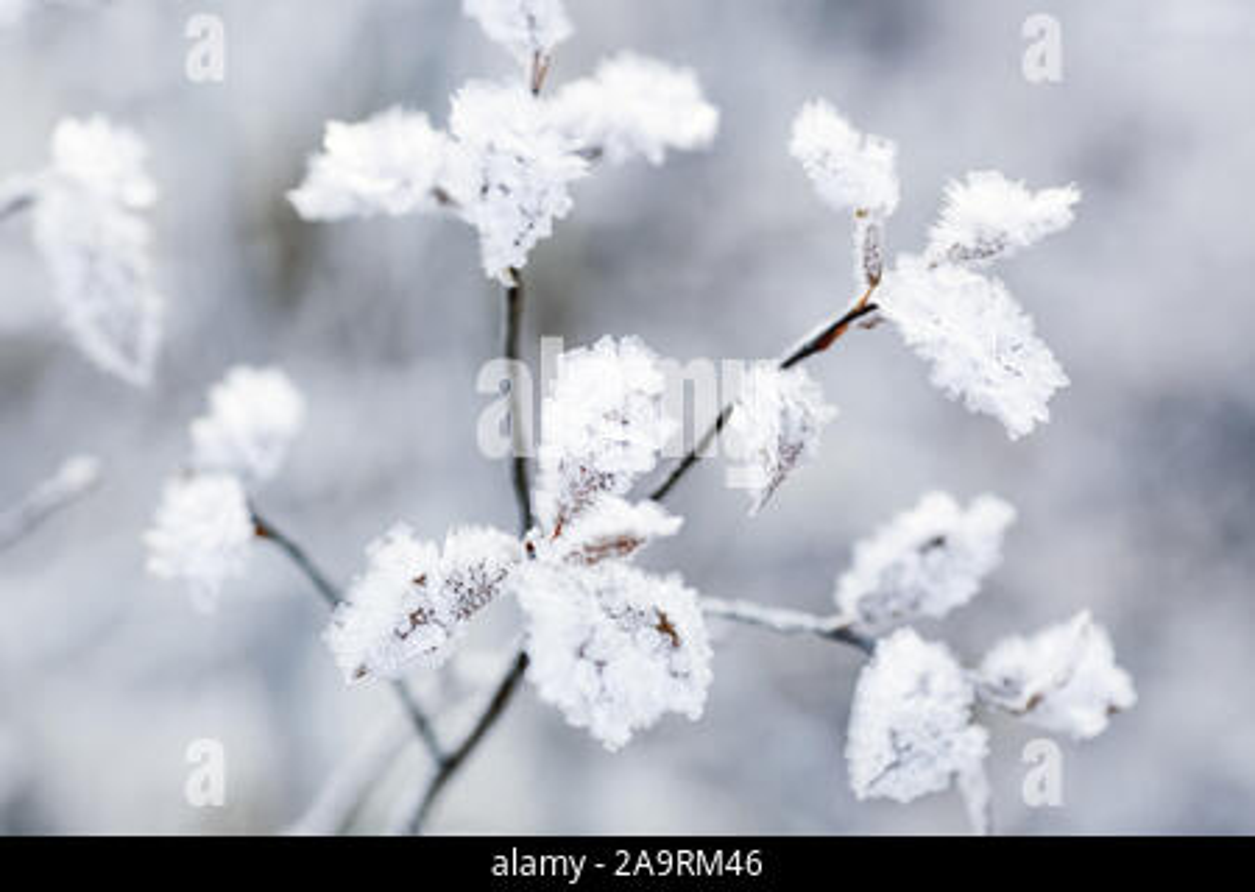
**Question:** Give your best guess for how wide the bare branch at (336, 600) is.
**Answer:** My estimate is 0.002 m.

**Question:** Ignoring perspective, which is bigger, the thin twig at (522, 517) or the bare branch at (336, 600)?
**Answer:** The thin twig is bigger in reality.

